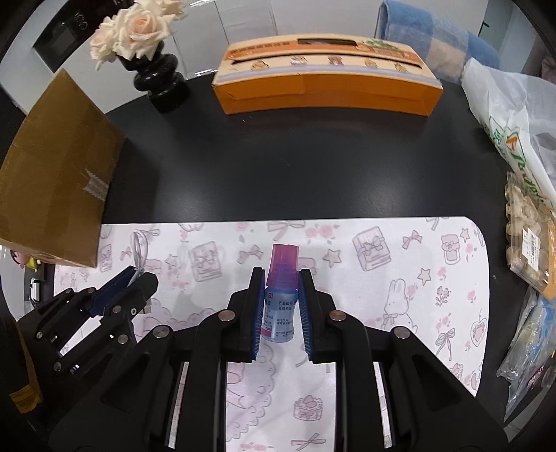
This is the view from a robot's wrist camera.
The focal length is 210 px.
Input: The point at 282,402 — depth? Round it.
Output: Around 17 cm
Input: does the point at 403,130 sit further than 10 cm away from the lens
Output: Yes
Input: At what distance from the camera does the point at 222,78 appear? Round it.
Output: Around 24 cm
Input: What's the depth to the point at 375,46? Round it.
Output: Around 23 cm
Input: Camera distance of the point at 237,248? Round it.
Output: Around 23 cm
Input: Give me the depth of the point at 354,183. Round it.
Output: Around 24 cm
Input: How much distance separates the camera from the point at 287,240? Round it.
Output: Around 23 cm
